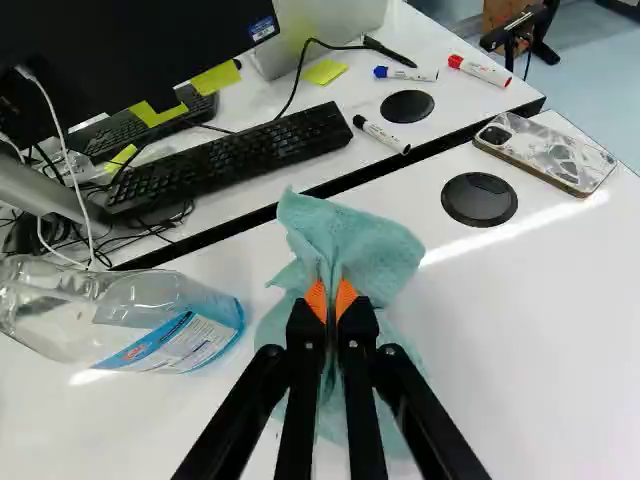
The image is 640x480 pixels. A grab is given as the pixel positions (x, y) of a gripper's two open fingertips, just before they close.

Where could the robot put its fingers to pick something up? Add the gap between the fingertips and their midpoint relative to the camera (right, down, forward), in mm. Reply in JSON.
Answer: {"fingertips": [[367, 145], [390, 129]], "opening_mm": 50, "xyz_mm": [83, -185, 393]}

